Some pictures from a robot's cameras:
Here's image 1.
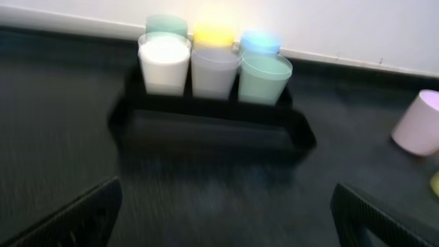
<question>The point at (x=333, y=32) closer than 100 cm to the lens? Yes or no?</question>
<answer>yes</answer>
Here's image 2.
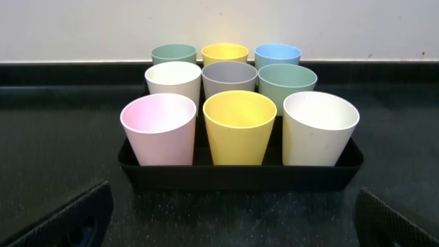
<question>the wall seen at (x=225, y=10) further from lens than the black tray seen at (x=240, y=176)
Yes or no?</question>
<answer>yes</answer>
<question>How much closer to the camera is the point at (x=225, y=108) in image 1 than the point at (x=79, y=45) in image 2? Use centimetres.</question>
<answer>13.3</answer>
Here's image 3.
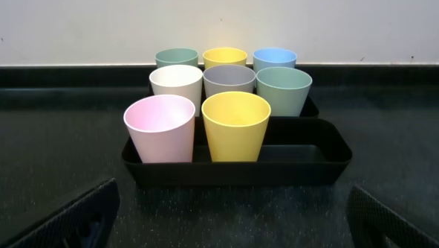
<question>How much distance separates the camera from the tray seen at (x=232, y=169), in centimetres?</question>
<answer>25.9</answer>
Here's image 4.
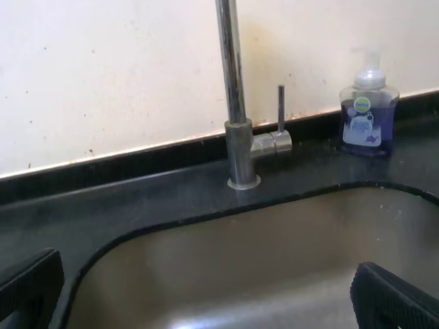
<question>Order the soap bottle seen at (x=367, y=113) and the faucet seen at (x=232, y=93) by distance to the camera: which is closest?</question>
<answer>faucet</answer>
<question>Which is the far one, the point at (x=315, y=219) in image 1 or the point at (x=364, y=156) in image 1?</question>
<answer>point at (x=364, y=156) in image 1</answer>
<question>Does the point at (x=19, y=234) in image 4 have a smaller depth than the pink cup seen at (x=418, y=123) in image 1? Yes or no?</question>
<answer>no</answer>
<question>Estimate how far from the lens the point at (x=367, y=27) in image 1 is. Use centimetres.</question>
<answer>43.2</answer>
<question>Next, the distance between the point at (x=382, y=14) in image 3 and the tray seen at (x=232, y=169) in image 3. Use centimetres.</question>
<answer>40.7</answer>
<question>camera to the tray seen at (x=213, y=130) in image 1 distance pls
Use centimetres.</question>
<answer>33.0</answer>
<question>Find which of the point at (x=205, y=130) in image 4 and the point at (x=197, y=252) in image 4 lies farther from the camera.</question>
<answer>point at (x=205, y=130) in image 4</answer>
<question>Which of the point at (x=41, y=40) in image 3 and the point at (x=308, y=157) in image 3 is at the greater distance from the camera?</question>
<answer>point at (x=41, y=40) in image 3</answer>
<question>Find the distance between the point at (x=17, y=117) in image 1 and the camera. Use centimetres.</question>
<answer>28.9</answer>
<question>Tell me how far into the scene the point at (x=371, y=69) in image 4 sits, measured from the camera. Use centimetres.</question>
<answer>44.6</answer>
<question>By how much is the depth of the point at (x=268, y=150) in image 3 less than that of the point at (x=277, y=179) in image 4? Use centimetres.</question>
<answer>10.1</answer>
